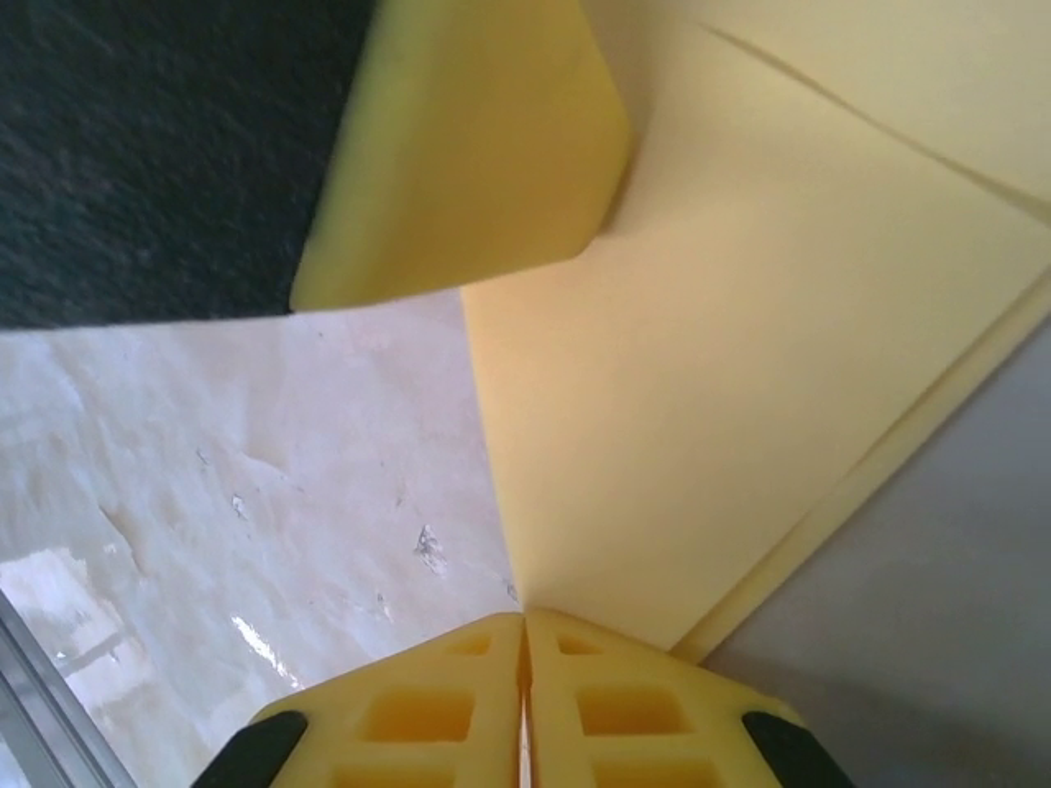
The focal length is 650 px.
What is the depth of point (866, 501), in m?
0.067
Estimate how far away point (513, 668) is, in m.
0.074
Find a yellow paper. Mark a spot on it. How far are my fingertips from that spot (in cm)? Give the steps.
Where the fingertips would meet: pixel (530, 645), depth ~ 9.3 cm
Yellow paper: pixel (687, 381), depth ~ 7.6 cm
Ahead = object depth - fingertip depth = 7.6 - 9.3 = -1.7 cm
Right of the fingertips ~ 1.8 cm
Down from the fingertips ~ -3.8 cm
Straight-line distance = sqrt(ahead**2 + right**2 + down**2) = sqrt((-1.7)**2 + 1.8**2 + (-3.8)**2) = 4.5 cm
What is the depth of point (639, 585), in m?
0.084
